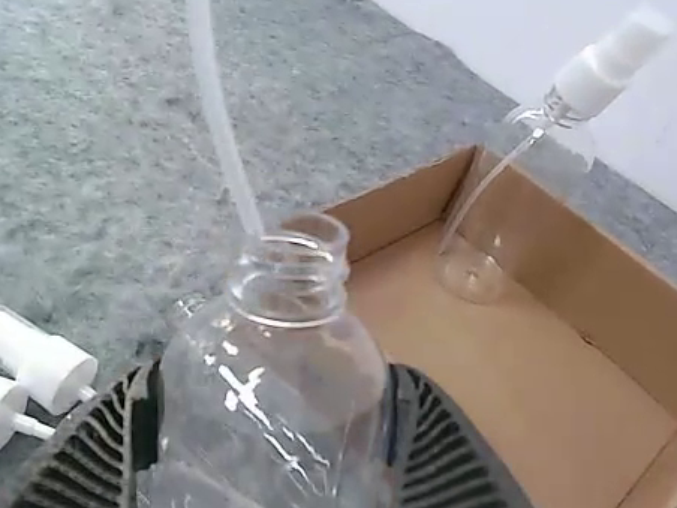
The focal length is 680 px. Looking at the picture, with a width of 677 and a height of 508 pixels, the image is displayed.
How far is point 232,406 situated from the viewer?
0.387ft

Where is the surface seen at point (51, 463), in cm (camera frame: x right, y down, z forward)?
(-4.1, 3.0, 9.4)

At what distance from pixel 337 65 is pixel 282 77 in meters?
0.05

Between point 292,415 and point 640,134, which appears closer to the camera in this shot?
point 292,415

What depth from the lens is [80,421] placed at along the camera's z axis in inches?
4.14

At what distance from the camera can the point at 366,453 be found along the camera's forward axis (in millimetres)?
123

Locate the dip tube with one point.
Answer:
(214, 80)

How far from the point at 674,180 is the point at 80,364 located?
1.430 ft

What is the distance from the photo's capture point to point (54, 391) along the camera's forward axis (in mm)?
234

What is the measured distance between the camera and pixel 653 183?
0.52 meters

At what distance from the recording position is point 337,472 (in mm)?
122

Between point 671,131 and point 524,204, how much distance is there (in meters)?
0.20

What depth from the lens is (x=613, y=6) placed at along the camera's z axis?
48.4 centimetres

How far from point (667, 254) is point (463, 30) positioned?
232 millimetres

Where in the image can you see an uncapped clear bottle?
(268, 394)

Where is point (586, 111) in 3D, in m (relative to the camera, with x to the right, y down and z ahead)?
(0.106, -0.061, 0.303)

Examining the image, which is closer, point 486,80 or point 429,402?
point 429,402

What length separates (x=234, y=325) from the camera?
4.76 inches
